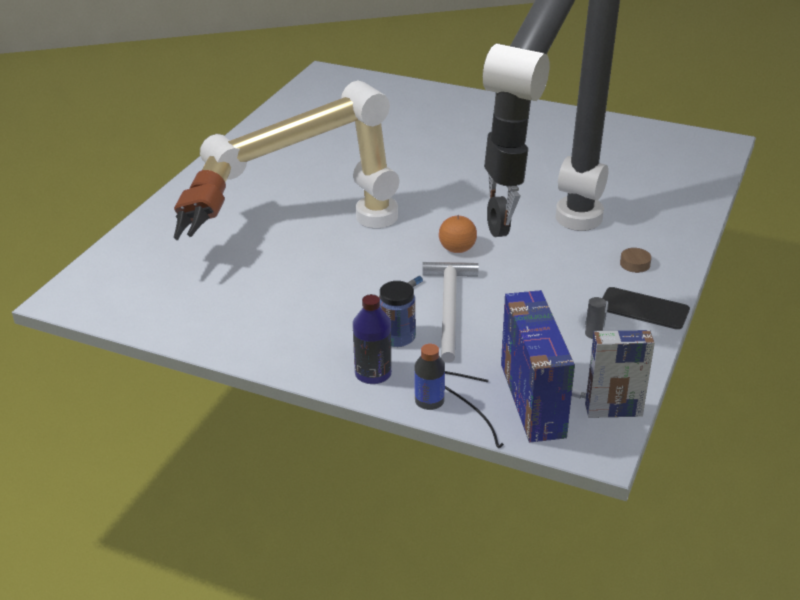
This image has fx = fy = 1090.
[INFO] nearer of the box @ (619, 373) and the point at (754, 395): box @ (619, 373)
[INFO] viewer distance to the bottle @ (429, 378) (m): 1.79
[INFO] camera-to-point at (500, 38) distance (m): 4.93
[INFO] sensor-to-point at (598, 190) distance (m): 2.24
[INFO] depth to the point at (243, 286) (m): 2.13
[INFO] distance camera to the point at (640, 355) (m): 1.73
